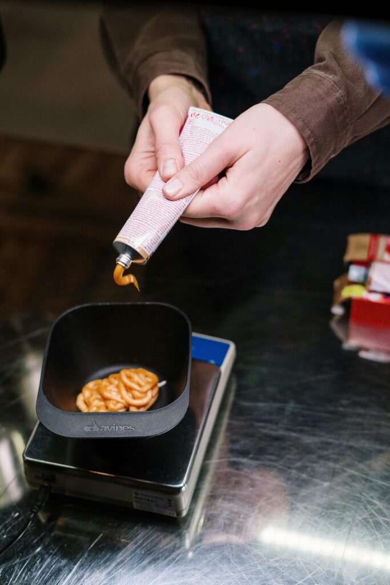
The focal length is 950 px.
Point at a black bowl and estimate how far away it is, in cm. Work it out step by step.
Pixel: (109, 354)
Opposite edges: (37, 400), (190, 334)
Size in pixels = sqrt((190 - 37)**2 + (400 - 334)**2) = 167 px
Physical size ~ 15.6 cm
Depth = focal length * physical size / size in pixels = 950 * 15.6 / 167 = 88.7 cm
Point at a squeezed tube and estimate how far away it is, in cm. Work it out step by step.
Pixel: (157, 204)
Opposite edges: (115, 281), (212, 113)
Size in pixels = sqrt((212 - 115)**2 + (281 - 113)**2) = 194 px
Physical size ~ 15.3 cm
Depth = focal length * physical size / size in pixels = 950 * 15.3 / 194 = 74.9 cm
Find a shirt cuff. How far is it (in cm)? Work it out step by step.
Pixel: (314, 117)
Opposite edges: (304, 71), (325, 164)
Size in pixels = sqrt((325 - 304)**2 + (164 - 71)**2) = 95 px
Physical size ~ 7.6 cm
Depth = focal length * physical size / size in pixels = 950 * 7.6 / 95 = 76.0 cm
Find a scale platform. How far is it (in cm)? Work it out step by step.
Pixel: (139, 458)
Opposite edges: (33, 486), (234, 360)
Size in pixels = sqrt((234 - 33)**2 + (486 - 360)**2) = 237 px
Physical size ~ 21.0 cm
Depth = focal length * physical size / size in pixels = 950 * 21.0 / 237 = 84.2 cm
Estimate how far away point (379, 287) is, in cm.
98.5
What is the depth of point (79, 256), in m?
1.134
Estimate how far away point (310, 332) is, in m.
1.018
